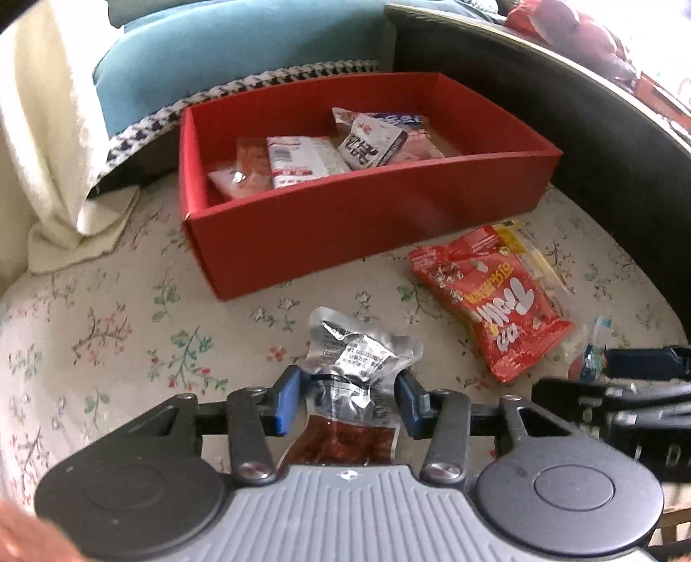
Which is more close to camera, pixel column 235, row 405 or pixel column 483, row 260?

Pixel column 235, row 405

Out of pixel column 558, row 176 and pixel column 563, row 350, which one is the farther away?

Pixel column 558, row 176

How far off is pixel column 151, row 116 from whoever took this picture (centimetres)? Round it.

Around 21 centimetres

Depth reading at pixel column 369, row 314 (centimetres)? Round it.

Around 19 centimetres

